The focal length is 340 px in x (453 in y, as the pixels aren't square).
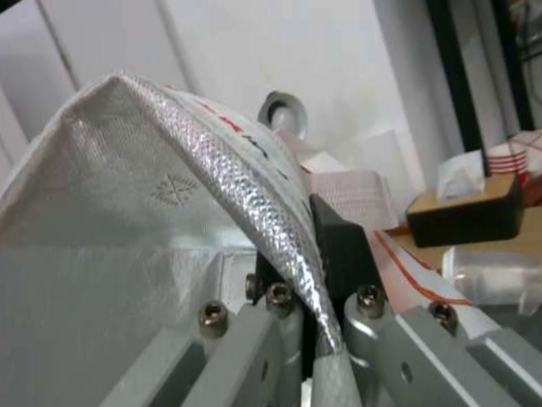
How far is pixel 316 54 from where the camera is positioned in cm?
95.6

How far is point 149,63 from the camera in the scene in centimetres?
131.5

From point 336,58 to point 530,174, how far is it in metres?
0.61

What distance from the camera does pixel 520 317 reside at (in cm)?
52.7

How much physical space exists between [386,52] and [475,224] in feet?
1.19

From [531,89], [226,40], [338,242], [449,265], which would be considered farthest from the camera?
[531,89]

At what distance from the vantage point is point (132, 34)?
127.8cm

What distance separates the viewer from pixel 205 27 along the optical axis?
4.102 ft

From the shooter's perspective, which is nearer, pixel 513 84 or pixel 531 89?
pixel 513 84

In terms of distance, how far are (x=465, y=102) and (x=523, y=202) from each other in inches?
9.31

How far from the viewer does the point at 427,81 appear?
89.3cm

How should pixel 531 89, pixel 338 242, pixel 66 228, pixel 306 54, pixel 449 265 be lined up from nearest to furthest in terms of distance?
pixel 338 242, pixel 66 228, pixel 449 265, pixel 306 54, pixel 531 89

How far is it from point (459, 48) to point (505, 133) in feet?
1.75

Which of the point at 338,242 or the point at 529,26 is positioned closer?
the point at 338,242

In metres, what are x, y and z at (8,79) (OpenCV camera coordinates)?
(-0.878, -0.313, 1.120)

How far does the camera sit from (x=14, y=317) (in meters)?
0.19

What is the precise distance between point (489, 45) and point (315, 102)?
2.089 feet

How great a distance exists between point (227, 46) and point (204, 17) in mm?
132

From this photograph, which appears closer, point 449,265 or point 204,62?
point 449,265

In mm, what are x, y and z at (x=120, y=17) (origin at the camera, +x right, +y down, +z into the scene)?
(-562, -521, 1247)

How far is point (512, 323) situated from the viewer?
0.52 metres

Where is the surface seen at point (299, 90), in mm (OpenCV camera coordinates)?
(92, -263, 1039)

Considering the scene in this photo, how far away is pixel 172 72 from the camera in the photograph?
4.518ft
